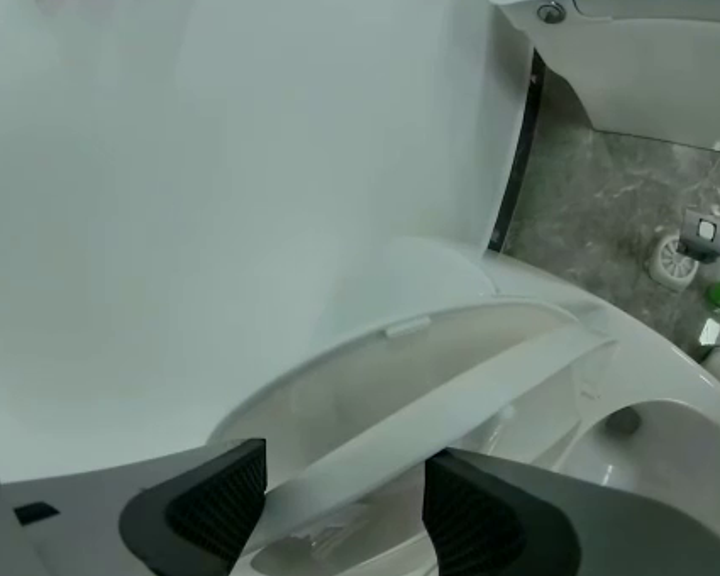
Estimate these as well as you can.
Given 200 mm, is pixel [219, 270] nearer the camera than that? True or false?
False.
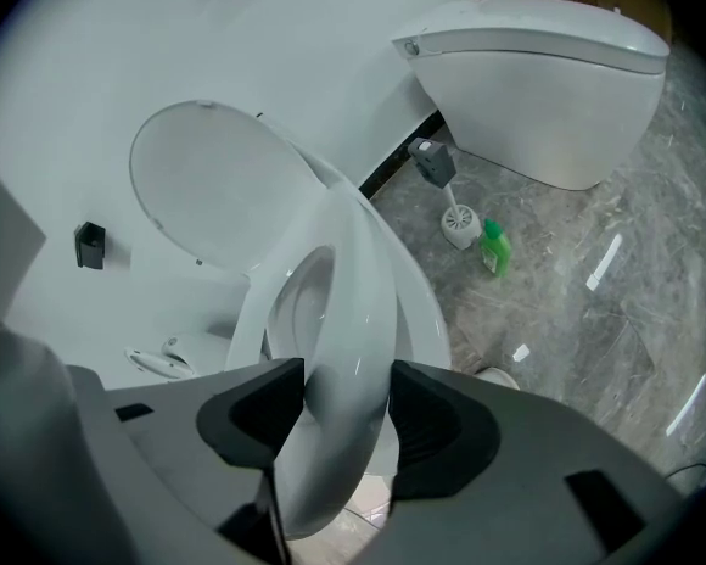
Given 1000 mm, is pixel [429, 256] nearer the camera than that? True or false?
True.
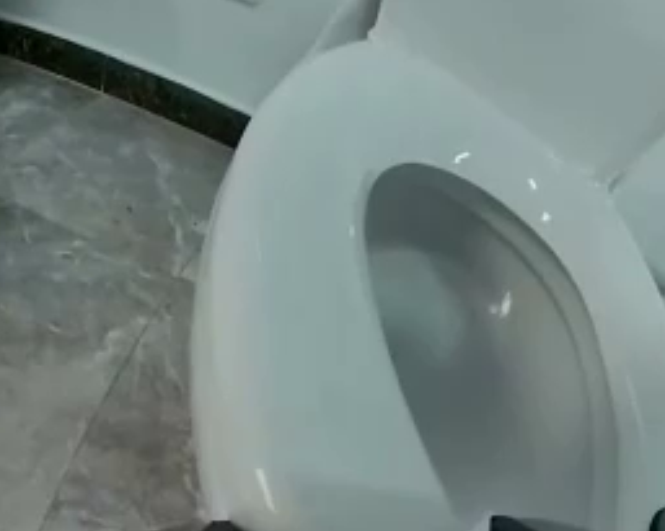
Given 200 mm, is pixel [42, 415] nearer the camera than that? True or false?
False.
